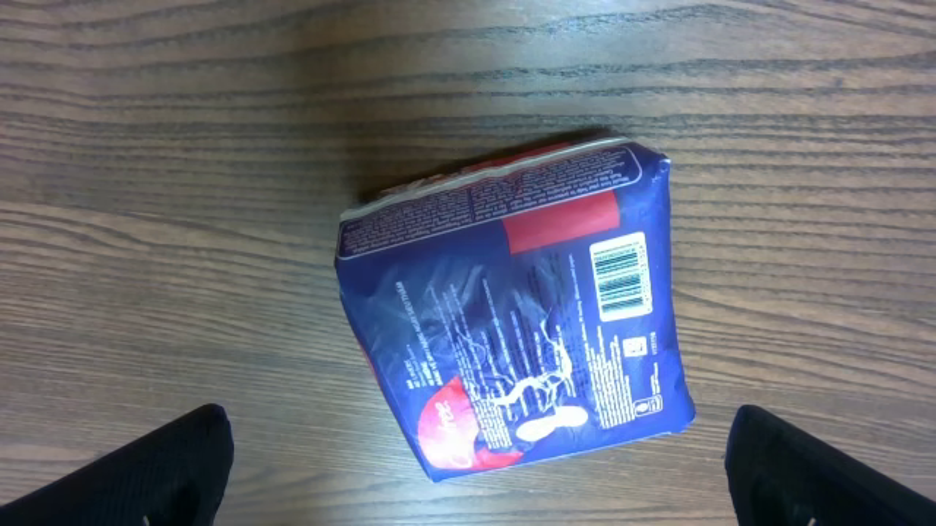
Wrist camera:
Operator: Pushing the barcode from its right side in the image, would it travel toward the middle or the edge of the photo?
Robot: The middle.
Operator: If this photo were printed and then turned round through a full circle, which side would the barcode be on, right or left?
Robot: Right.
